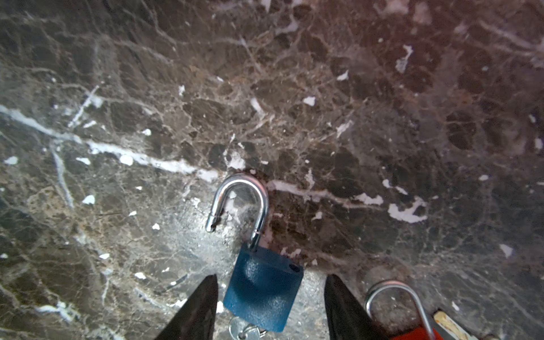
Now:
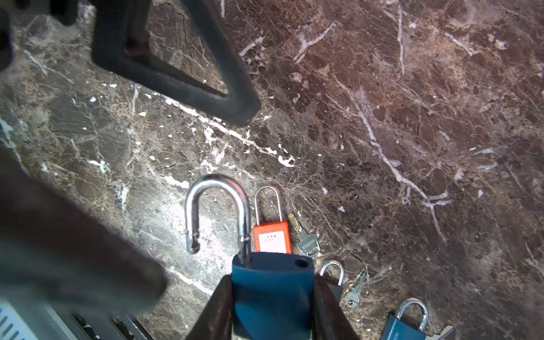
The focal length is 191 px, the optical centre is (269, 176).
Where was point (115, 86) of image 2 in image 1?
[15, 160]
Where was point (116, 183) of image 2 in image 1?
[99, 332]
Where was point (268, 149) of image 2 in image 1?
[361, 198]
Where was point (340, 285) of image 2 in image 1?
out of view
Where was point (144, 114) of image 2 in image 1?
[93, 198]
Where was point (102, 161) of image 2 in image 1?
[59, 302]
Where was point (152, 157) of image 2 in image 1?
[140, 274]
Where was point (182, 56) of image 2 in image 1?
[114, 47]
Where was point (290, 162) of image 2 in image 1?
[416, 213]
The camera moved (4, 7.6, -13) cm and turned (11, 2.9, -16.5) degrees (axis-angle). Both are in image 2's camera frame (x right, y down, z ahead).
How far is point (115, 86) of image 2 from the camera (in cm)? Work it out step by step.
In image 1: (15, 160)
Lens distortion: small
Without the rotation = (15, 160) rotated by (-11, -2.9, 16.5) degrees = (7, 121)
Shift in x = 7 - 115 = -108 px
Pixels from centre = 7 - 269 = -262 px
Depth = (focal length * move right - pixels from centre * move ahead) / shift = (191 * 4 - (-262) * (-13)) / (-108) = (764 - 3406) / (-108) = -2642 / (-108) = 24.5 cm
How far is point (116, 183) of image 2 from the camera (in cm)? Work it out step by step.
In image 1: (99, 332)
Lens distortion: small, but non-square pixels can throw off triangulation
Estimated depth ~ 23.5 cm
